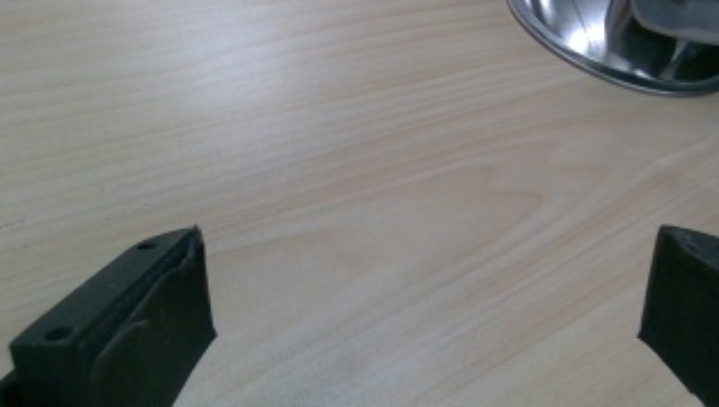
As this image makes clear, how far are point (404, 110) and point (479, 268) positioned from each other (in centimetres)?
8.4

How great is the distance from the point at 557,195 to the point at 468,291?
66 mm

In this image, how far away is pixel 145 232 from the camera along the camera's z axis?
0.553 feet

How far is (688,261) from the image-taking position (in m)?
0.076

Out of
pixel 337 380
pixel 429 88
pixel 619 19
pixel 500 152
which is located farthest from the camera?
pixel 619 19

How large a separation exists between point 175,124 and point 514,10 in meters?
0.204

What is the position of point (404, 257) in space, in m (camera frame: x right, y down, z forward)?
(0.016, 0.019, 0.175)

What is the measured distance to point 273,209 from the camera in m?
0.181

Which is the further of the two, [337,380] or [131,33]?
[131,33]

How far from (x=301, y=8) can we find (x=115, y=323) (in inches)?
9.03

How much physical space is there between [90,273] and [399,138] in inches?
4.94

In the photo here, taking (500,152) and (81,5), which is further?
(81,5)

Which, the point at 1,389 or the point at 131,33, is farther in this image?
the point at 131,33

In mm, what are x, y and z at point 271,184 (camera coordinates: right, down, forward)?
(-33, -7, 188)

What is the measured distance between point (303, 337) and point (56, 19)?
191mm

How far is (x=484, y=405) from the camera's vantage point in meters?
0.146

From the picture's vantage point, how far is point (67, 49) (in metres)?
0.220

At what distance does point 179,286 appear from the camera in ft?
0.276

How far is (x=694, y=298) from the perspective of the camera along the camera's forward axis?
2.91 inches

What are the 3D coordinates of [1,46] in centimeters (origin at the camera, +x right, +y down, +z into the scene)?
(-15.1, -6.6, 21.6)

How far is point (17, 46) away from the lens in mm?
217

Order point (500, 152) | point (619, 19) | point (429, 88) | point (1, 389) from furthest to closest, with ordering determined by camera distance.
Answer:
point (619, 19)
point (429, 88)
point (500, 152)
point (1, 389)

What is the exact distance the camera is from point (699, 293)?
7.3 centimetres
